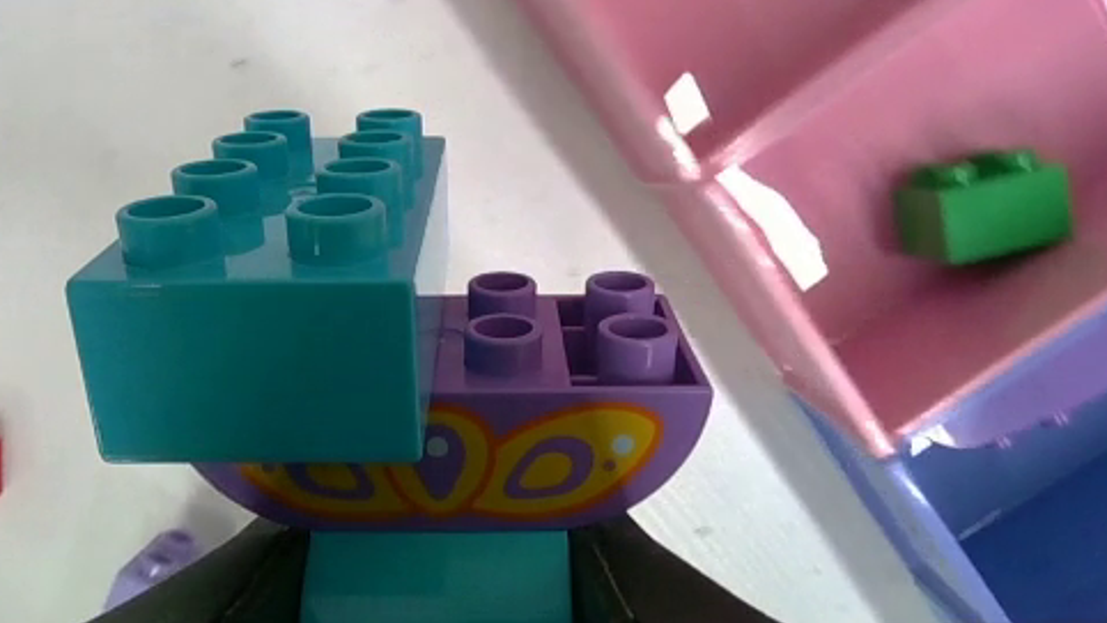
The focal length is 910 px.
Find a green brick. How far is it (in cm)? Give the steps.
Location: (988, 205)
Edge pixels: (973, 158), (993, 259)
Size in the image = √((993 − 973)² + (259 − 158)²) = 103 px
True size ≈ 2.7 cm
Depth = focal length × true size ÷ size in the image = 910 × 2.7 ÷ 103 = 23.9 cm
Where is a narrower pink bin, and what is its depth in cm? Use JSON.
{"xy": [804, 1], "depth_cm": 24.9}
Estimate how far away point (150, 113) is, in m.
0.265
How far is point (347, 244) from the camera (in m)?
0.084
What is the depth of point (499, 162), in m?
0.264
